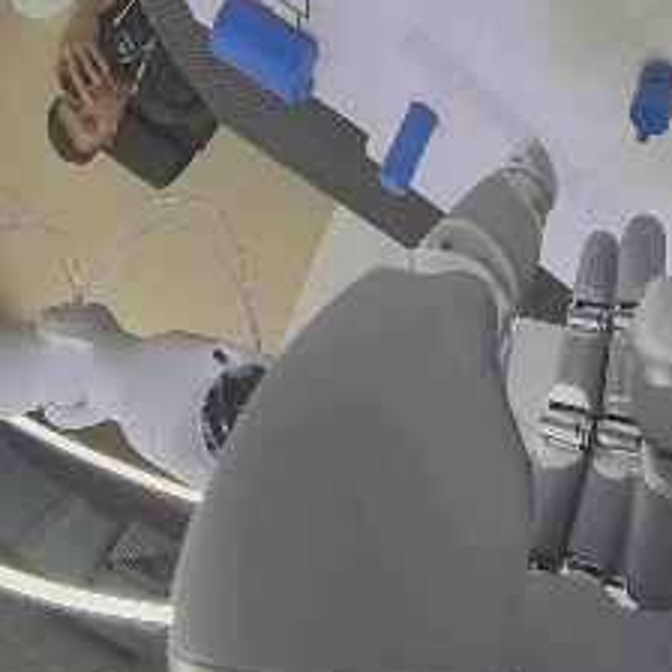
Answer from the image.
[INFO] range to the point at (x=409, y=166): 19 centimeters
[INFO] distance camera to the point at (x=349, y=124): 34 centimeters
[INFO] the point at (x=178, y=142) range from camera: 142 centimeters
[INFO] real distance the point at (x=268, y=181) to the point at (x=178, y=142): 42 centimeters
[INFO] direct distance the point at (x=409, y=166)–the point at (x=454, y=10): 7 centimeters
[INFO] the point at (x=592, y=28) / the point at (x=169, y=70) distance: 127 centimeters
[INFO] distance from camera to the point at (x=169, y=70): 109 centimeters
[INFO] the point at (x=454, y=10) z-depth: 13 centimeters
